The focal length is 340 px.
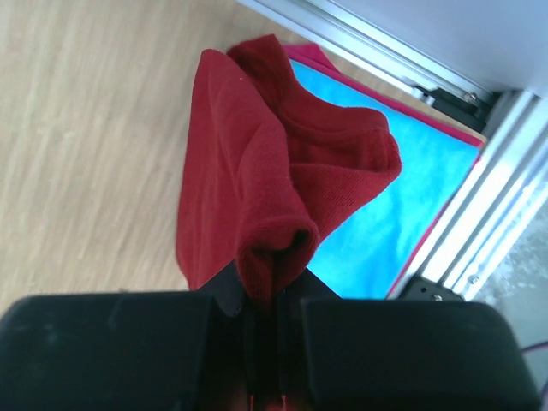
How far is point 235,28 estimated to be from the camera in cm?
30.3

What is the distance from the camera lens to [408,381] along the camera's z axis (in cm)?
3.0

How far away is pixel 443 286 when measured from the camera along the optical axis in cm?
38.0

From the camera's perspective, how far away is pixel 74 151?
1.091 feet

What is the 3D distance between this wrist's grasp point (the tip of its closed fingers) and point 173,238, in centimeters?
23.7

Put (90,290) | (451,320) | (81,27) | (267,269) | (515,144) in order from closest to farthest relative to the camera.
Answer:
1. (451,320)
2. (267,269)
3. (81,27)
4. (515,144)
5. (90,290)

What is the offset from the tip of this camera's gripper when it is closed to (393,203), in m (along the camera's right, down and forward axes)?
(0.113, -0.020, 0.163)

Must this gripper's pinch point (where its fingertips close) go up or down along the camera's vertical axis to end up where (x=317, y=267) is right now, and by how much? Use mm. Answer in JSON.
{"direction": "down", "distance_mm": 43}

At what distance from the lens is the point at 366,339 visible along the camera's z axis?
3.2 centimetres

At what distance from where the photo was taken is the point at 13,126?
1.065ft

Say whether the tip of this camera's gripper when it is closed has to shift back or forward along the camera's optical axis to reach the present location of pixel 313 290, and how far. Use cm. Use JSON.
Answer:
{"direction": "back", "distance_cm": 6.1}

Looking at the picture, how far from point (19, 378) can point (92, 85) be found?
1.137 ft

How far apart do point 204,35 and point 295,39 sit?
8.4 cm

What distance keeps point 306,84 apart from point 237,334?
24.6cm

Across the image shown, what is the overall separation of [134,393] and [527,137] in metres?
0.41

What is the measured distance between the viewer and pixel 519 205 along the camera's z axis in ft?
1.16

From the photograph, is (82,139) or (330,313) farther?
(82,139)

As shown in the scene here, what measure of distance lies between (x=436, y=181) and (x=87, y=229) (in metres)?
0.36

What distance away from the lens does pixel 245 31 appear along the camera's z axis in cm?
30.3

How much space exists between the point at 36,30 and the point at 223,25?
0.17 metres

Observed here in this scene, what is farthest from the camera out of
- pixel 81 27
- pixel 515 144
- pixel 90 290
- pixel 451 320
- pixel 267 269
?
pixel 90 290

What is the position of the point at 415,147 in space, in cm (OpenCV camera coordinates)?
(12.4, -5.1, 29.6)

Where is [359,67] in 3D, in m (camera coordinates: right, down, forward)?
(0.079, -0.130, 0.314)

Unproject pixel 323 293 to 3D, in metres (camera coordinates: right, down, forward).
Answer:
(0.012, 0.023, 0.087)

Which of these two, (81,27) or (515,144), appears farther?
(515,144)

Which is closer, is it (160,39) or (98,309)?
(98,309)

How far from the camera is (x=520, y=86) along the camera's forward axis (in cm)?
32.0
